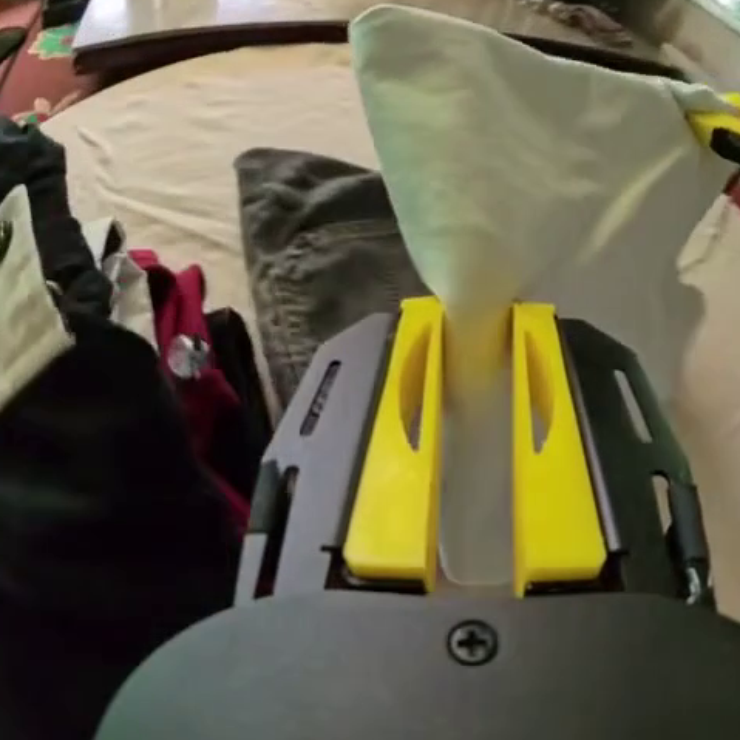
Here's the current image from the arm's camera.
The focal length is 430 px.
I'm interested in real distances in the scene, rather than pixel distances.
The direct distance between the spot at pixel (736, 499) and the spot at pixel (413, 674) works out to 48 centimetres.
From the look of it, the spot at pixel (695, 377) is 41 centimetres from the camera.
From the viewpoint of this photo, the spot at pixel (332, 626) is 5 centimetres away.
